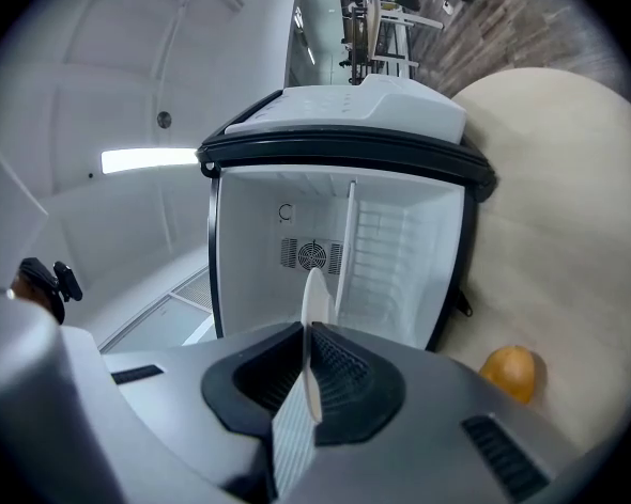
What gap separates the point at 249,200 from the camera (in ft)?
1.115

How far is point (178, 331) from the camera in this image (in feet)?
2.810

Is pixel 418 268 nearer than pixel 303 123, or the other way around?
pixel 303 123

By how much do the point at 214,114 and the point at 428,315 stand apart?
3630 mm

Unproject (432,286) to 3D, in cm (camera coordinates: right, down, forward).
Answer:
(21.4, 6.5, 25.8)

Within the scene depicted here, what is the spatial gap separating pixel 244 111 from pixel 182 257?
7.176ft

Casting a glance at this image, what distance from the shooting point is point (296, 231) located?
1.530ft

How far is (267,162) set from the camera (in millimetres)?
237

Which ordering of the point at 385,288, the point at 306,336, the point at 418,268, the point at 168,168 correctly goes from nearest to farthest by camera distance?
the point at 306,336 < the point at 418,268 < the point at 385,288 < the point at 168,168

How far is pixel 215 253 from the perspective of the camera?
0.287 meters

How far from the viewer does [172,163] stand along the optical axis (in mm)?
1307

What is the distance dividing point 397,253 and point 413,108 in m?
0.352

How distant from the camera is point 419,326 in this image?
27.5 centimetres

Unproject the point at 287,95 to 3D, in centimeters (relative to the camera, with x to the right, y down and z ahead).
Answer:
(-7.9, -44.9, 34.6)

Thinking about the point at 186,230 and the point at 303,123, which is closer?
the point at 303,123

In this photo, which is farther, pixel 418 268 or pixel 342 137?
pixel 418 268

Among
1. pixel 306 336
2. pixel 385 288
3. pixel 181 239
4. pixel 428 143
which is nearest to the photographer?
pixel 306 336

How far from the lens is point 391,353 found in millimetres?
67

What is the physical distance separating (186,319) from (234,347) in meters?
1.359

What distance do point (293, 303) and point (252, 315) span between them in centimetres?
13.5

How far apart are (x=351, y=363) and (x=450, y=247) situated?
261 millimetres

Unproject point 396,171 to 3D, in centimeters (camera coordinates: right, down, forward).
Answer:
(11.9, -11.7, 20.8)

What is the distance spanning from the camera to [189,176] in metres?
2.020
